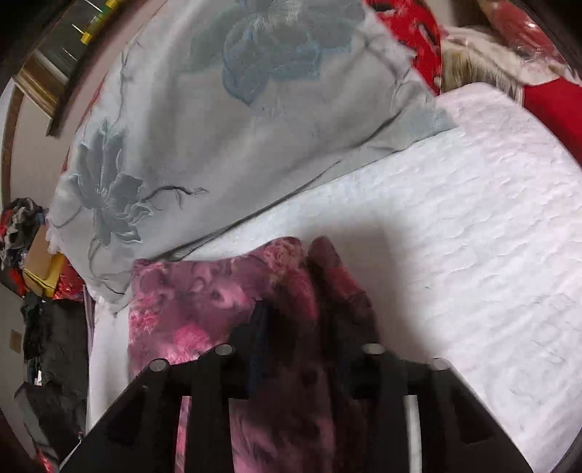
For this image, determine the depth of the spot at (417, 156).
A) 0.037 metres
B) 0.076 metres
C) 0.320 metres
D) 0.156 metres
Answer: D
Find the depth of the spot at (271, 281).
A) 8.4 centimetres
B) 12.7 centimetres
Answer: B
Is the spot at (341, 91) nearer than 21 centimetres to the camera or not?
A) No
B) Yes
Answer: B
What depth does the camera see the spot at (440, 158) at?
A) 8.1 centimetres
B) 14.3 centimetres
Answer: B
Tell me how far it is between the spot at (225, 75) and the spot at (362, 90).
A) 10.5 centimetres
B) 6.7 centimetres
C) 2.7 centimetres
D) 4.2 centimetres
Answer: A
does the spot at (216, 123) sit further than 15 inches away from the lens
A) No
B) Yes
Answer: A
